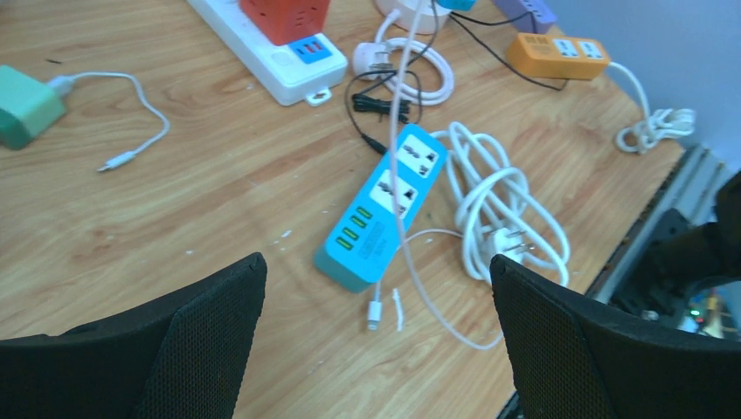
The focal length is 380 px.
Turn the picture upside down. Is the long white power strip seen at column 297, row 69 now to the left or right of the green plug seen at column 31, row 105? Left.
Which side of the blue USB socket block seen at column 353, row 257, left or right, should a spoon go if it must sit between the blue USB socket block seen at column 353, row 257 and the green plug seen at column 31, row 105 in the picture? Left.
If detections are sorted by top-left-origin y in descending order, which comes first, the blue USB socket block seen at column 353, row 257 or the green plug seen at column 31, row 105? The blue USB socket block.
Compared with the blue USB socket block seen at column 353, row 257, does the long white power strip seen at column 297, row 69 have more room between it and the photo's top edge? No.
